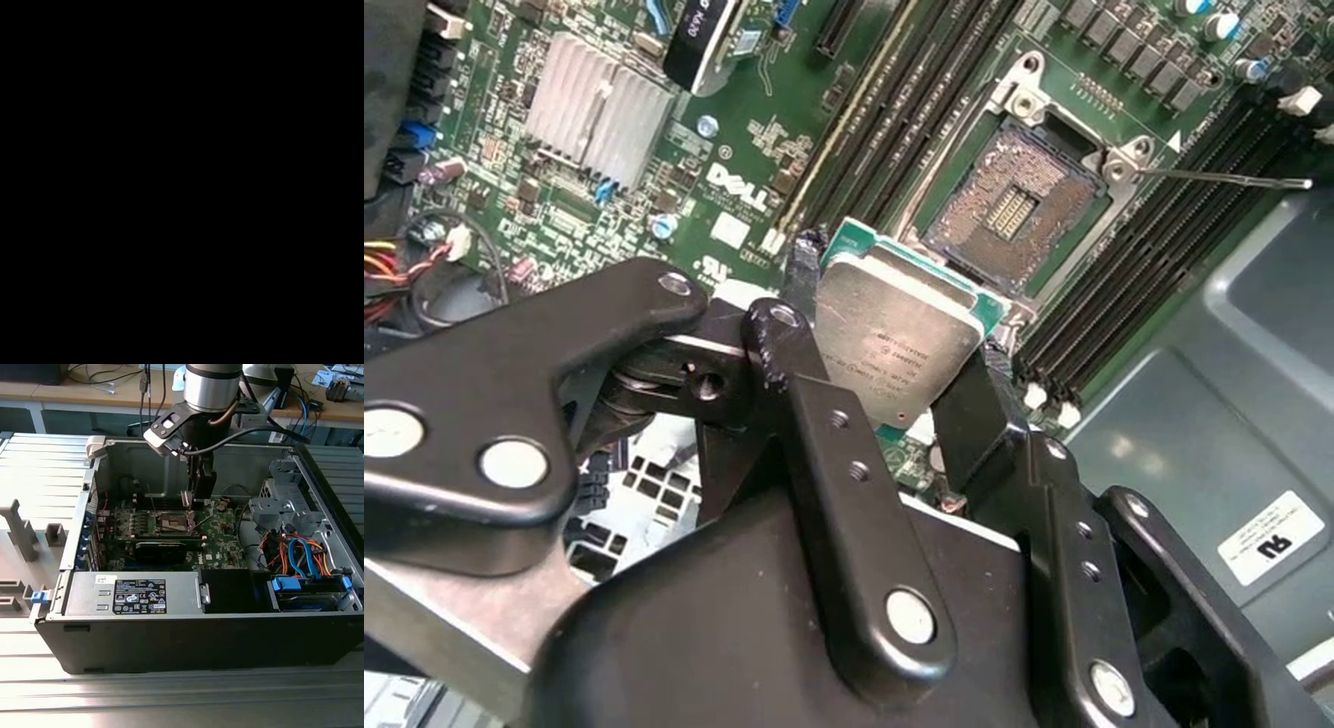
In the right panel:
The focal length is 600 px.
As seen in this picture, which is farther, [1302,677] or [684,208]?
[684,208]

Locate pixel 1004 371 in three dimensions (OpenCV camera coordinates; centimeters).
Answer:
(3.8, 0.3, 14.6)

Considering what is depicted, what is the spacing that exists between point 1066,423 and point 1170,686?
18.8 cm

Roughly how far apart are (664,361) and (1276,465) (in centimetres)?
19.7

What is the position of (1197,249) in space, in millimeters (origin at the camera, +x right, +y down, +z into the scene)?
(146, -47, 249)

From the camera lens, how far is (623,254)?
25.7 centimetres

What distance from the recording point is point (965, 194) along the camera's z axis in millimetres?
241

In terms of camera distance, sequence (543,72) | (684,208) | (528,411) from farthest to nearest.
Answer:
(684,208) → (543,72) → (528,411)

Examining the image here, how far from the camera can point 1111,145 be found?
230 millimetres

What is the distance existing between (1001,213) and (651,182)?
0.471 feet

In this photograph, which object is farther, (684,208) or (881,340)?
(684,208)

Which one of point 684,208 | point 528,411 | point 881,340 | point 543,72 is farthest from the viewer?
point 684,208

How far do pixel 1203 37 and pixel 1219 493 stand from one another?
0.163 meters

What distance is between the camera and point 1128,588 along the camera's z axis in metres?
0.107

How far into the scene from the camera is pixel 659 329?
9.5cm

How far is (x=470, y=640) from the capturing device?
0.181ft

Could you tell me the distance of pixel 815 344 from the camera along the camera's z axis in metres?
0.107

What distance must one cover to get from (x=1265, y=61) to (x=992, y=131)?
0.100 m

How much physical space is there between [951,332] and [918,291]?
13 millimetres

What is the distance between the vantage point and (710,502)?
101 mm

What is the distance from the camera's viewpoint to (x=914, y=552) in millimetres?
70

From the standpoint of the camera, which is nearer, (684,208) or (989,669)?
(989,669)

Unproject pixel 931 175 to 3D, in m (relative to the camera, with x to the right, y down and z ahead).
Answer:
(0.033, -0.074, 0.237)
